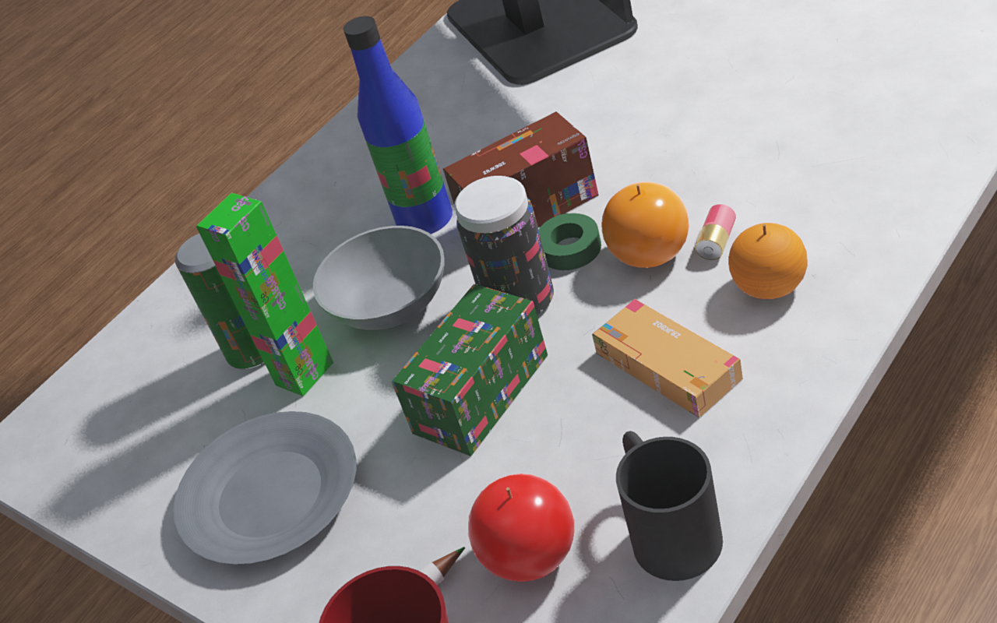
In this image, the depth of the bowl near (380,277) is roughly 49.5 in.
The image puts pixel (668,392) at a depth of 41.9 in.
The vector from the box near (265,292) to the jar near (503,240) has a length of 8.2 in.
